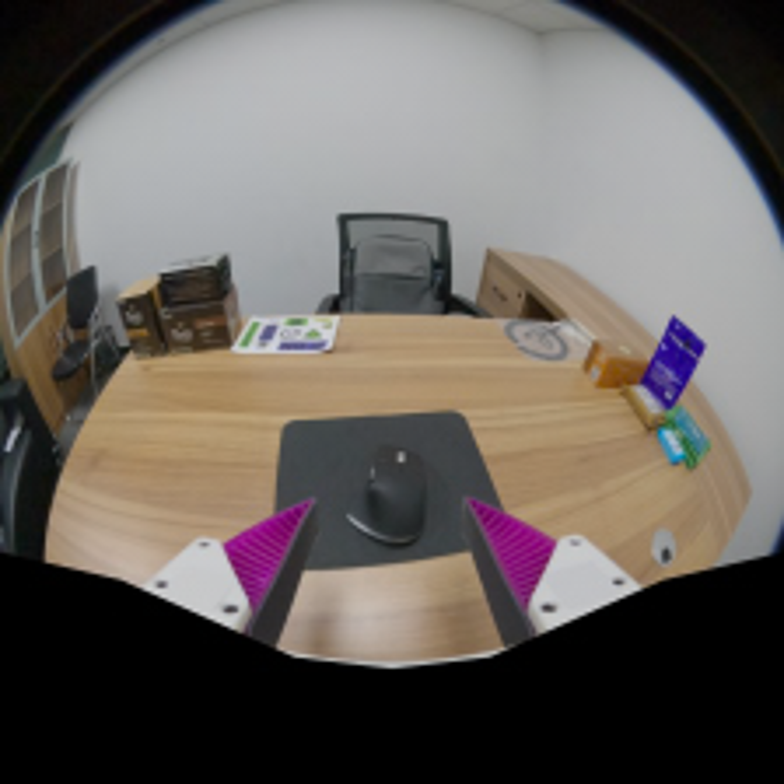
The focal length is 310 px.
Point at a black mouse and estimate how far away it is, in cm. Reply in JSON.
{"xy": [390, 509], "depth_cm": 28.7}
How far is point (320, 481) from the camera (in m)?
0.34
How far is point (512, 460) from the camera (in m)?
0.38
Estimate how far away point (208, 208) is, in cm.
126.2
